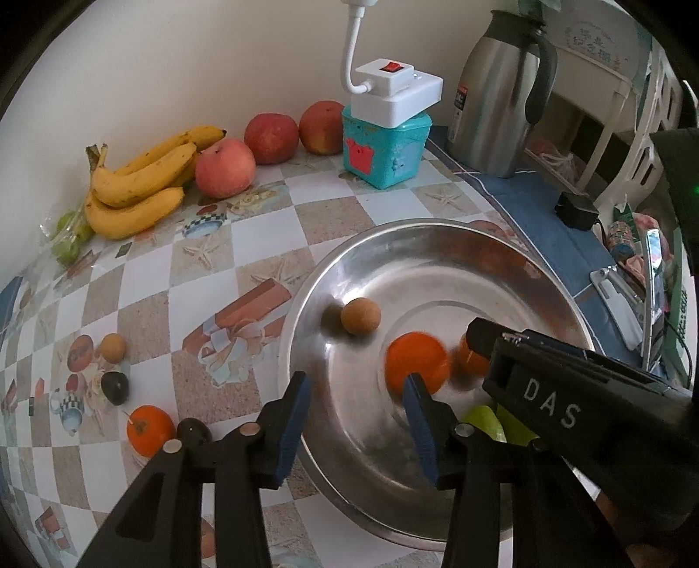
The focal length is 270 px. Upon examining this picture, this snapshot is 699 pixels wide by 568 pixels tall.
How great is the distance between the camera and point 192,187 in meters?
0.288

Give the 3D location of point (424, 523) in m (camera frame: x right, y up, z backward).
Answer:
(0.039, -0.119, -0.109)

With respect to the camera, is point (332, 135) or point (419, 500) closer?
point (419, 500)

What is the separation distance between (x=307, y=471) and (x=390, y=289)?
0.144 metres

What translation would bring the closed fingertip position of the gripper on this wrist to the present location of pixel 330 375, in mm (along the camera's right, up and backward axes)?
(-15, -9, -40)

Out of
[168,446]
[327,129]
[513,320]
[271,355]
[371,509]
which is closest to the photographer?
[168,446]

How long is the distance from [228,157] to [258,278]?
0.148 m

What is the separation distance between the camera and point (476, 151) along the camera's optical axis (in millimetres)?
321

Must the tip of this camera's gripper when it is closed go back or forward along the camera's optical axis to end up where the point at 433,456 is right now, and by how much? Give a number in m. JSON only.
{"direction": "back", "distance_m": 0.059}

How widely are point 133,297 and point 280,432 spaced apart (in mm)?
227

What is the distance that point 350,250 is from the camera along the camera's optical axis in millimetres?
188

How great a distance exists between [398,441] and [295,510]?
7.9 centimetres

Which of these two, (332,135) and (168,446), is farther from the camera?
(332,135)

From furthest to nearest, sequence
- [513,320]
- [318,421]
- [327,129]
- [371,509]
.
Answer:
[327,129] > [513,320] > [318,421] > [371,509]

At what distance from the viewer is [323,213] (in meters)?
0.254

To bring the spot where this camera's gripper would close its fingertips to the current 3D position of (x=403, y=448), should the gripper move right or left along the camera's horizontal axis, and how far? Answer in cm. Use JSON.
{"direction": "right", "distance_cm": 3.2}

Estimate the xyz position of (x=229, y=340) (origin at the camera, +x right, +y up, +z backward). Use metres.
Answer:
(-0.092, -0.024, -0.182)

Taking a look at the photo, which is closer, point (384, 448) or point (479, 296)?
point (384, 448)

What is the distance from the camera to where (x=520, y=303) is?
204 mm

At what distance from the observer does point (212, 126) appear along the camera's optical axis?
9.89 inches

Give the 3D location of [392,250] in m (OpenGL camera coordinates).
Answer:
(0.030, 0.045, -0.207)

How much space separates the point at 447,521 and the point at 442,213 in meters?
0.277

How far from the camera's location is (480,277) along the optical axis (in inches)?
8.55

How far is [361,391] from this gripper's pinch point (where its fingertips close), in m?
0.044

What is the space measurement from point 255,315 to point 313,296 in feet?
0.182

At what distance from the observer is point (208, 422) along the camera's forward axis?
0.496ft

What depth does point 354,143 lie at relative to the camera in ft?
0.837
